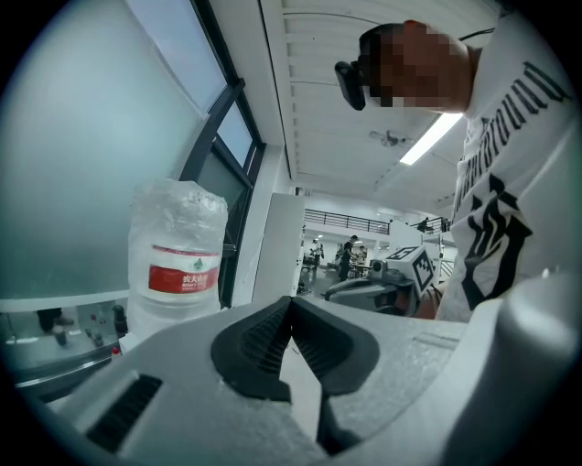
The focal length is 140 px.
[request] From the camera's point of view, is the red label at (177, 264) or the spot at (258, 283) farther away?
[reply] the spot at (258, 283)
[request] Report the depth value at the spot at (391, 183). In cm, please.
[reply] 232.9 centimetres
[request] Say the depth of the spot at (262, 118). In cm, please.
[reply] 133.9 centimetres
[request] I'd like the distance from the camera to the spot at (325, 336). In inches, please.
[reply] 2.5 inches
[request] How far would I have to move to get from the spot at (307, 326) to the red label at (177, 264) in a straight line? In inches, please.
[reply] 12.2 inches
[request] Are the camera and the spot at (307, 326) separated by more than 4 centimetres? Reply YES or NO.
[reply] YES
